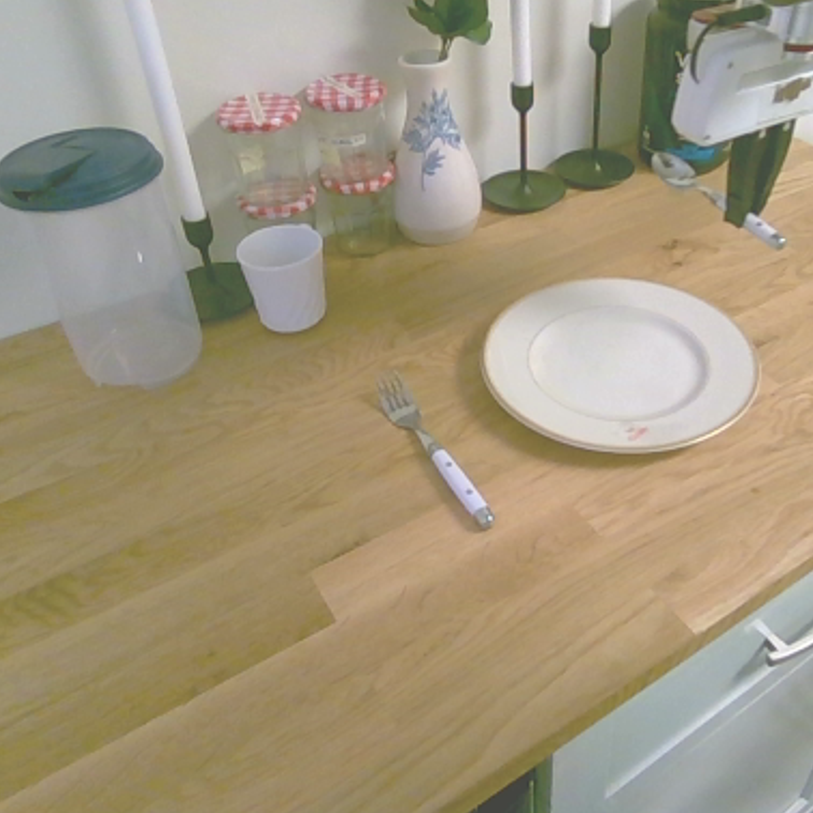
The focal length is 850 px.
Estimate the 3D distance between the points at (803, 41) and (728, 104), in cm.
7.0
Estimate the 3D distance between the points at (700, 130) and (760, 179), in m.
0.116
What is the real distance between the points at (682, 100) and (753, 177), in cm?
11.7
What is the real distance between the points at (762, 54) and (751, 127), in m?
0.062
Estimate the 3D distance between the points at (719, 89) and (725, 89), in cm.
0.7
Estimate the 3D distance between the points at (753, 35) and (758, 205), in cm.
16.5
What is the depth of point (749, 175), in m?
0.734
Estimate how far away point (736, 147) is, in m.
0.731
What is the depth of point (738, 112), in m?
0.669
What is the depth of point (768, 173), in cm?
74.6
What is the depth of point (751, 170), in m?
0.730
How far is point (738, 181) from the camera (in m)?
0.749
